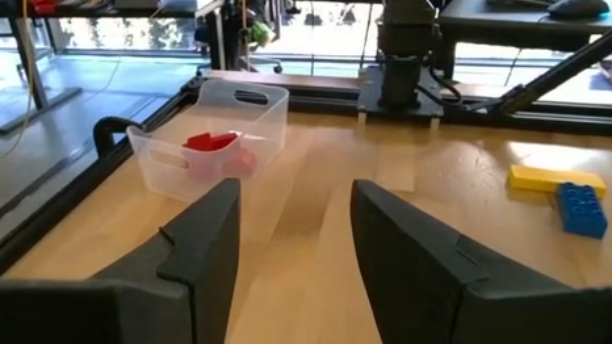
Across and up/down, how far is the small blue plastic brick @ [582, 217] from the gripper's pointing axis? right 12.5in; down 6.8in
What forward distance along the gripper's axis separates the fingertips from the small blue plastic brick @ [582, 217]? 10.5in
